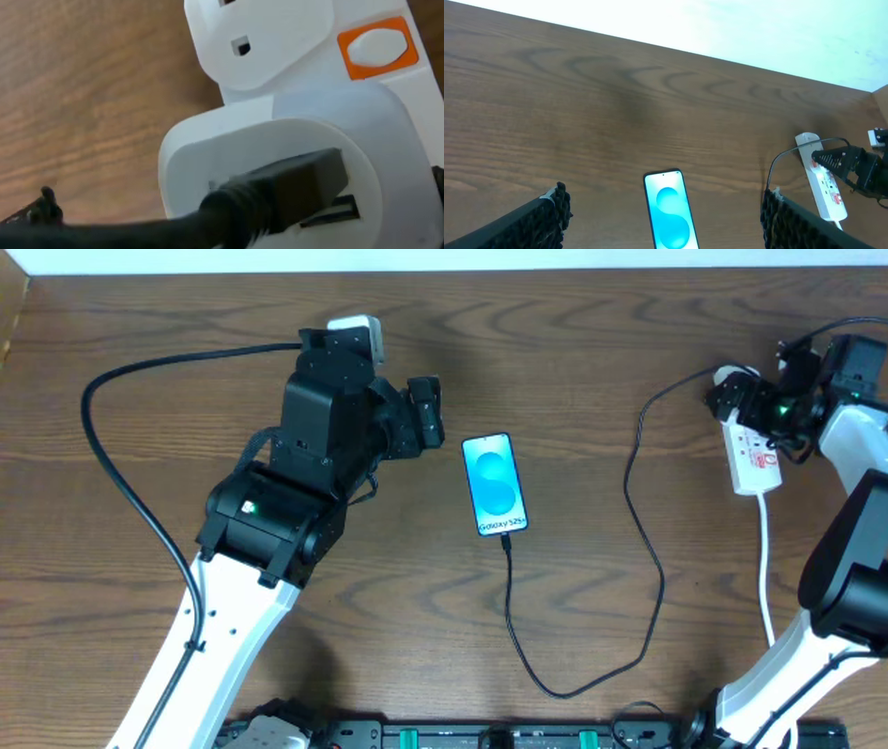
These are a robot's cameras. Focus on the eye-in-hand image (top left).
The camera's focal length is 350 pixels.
Measured at the fingertips, my distance to the orange switch at x=378, y=48 is 67 mm.
In the wrist camera image, pointing straight at the white adapter at x=282, y=144 requires the gripper to move up.
The left/right gap between the gripper fingers and the white adapter at x=282, y=144 measures 13 mm right.
